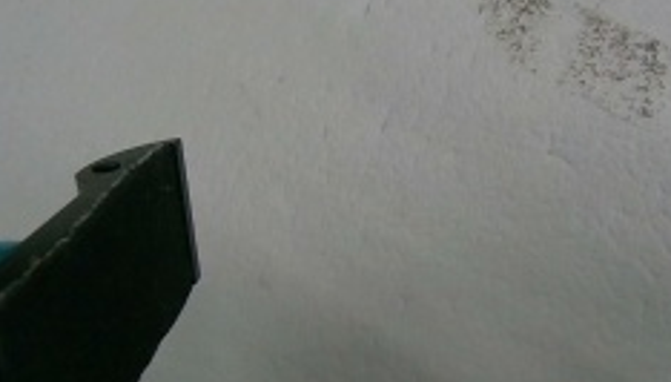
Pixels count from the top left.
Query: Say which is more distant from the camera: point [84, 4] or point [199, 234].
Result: point [84, 4]
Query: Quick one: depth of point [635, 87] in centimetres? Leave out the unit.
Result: 13.2
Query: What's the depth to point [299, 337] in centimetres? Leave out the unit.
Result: 13.0
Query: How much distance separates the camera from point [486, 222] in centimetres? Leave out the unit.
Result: 12.9
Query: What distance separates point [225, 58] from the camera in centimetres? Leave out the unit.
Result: 15.9
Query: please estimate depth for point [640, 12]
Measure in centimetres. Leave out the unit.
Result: 13.8
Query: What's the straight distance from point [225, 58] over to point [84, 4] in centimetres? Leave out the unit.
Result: 4.7
